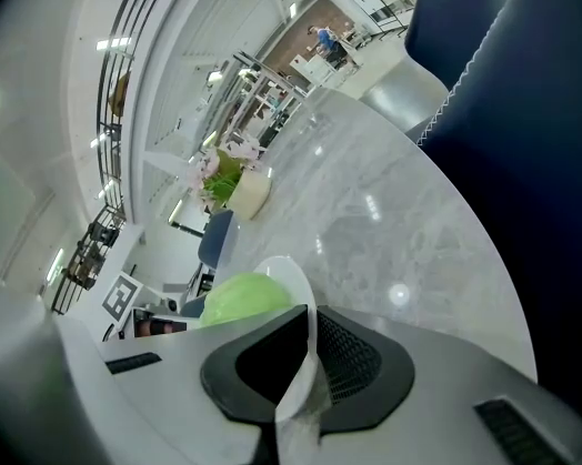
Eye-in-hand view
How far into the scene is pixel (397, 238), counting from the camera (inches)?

Roughly 4.0 inches from the viewpoint.

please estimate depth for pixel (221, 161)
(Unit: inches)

13.6 inches from the camera.

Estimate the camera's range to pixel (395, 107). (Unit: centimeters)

Close to 115.3 centimeters.

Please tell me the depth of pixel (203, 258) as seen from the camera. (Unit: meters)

That's 0.751 meters.

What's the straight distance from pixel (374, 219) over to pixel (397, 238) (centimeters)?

Approximately 2.7 centimeters.

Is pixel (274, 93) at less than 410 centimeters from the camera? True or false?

True

